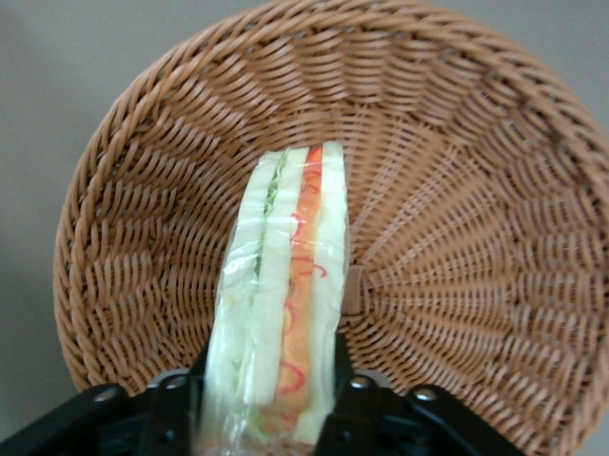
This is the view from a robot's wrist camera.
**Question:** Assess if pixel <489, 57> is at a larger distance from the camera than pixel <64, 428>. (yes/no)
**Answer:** yes

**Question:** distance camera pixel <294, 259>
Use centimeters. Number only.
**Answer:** 15

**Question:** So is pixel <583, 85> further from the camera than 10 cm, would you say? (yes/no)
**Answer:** yes

